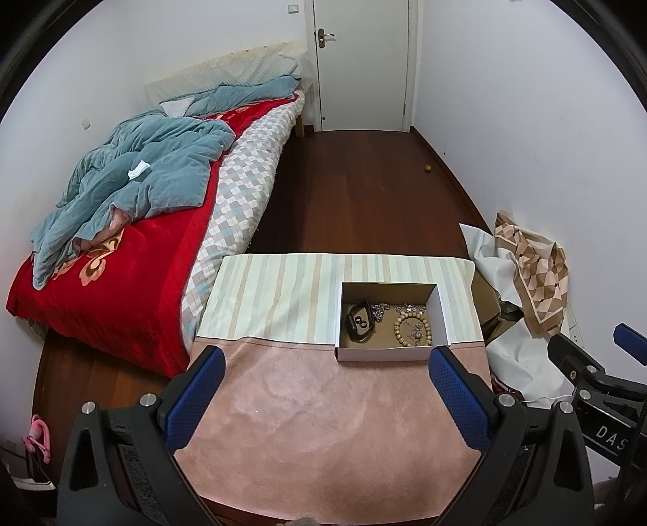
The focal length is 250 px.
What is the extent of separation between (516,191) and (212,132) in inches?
52.29

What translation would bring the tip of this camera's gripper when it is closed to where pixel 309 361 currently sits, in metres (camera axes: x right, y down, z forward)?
(-0.028, 0.117, 0.286)

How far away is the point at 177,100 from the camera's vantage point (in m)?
1.52

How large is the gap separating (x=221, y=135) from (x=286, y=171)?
88.0 cm

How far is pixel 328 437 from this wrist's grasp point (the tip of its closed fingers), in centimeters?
30.2

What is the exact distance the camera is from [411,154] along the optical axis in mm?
1779

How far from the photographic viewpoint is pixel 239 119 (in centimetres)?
112.7

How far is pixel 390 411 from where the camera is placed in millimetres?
354

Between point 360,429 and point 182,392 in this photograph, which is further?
point 360,429

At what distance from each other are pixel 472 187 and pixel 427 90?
3.328 feet

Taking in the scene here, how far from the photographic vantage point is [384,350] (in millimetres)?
354

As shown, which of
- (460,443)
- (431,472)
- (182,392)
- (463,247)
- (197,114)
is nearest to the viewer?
(182,392)

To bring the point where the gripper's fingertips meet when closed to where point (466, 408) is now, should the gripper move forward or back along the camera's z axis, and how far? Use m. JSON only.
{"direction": "back", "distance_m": 0.059}

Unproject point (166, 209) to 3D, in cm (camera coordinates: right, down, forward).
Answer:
(-47.3, -19.6, 61.4)

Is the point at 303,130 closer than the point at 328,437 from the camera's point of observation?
No

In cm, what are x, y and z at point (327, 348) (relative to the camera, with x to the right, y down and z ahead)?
(0.4, 13.2, 43.0)

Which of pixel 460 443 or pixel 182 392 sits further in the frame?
pixel 460 443

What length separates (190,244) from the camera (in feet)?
1.74

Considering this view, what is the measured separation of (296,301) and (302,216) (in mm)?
927

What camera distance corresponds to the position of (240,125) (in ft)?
3.43

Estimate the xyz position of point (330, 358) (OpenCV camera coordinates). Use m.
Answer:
(0.010, 0.146, 0.419)

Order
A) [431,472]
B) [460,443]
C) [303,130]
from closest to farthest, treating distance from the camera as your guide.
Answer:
1. [431,472]
2. [460,443]
3. [303,130]

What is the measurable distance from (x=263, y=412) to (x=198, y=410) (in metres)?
0.34

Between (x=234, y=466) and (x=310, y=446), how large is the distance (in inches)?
5.32

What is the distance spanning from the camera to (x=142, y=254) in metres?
0.51

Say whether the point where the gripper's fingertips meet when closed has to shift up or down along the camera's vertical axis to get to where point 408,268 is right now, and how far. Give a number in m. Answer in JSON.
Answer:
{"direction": "up", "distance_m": 0.049}

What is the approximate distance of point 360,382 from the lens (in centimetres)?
39.0
